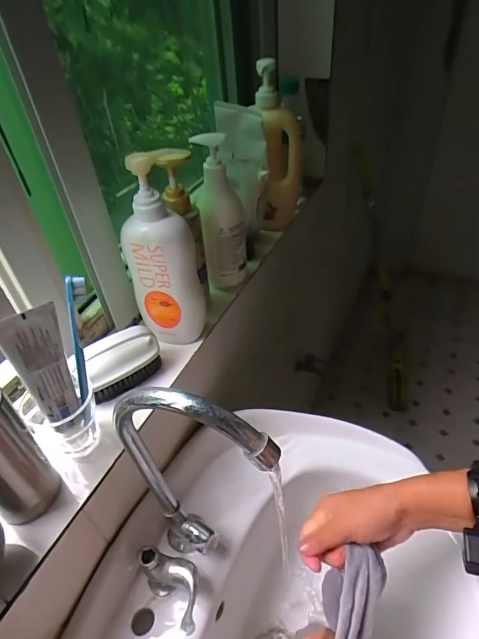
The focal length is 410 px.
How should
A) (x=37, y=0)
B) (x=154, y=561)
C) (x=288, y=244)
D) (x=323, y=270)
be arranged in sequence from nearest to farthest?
(x=37, y=0) → (x=154, y=561) → (x=288, y=244) → (x=323, y=270)

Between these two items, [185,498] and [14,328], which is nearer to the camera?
[14,328]

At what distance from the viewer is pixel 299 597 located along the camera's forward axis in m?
0.580

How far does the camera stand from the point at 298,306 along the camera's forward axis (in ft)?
5.853

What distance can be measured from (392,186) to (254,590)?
1.297m

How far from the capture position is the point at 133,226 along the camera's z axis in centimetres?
45.9

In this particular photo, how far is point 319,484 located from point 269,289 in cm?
115.0

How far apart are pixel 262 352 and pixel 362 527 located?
4.909ft

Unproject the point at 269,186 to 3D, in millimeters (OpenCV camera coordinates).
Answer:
(52, -225, 702)

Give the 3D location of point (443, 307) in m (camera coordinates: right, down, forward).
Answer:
(0.936, -0.056, 1.899)

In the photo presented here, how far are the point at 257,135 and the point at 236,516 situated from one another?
53.5 cm

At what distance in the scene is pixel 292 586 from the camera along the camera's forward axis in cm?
58.9

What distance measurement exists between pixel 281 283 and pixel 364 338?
46.5cm

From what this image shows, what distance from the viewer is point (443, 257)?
5.989 feet

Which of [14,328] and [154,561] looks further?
[154,561]

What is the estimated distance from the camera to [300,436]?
615 mm

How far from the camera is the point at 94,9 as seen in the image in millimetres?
2069

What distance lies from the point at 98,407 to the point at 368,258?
56.59 inches

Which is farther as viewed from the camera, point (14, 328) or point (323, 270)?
point (323, 270)

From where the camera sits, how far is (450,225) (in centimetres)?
171.0

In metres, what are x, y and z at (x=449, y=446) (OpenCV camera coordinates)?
(0.723, 0.438, 1.426)

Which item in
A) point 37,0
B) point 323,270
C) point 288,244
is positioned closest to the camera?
point 37,0

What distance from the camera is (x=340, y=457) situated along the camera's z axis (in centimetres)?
59.6
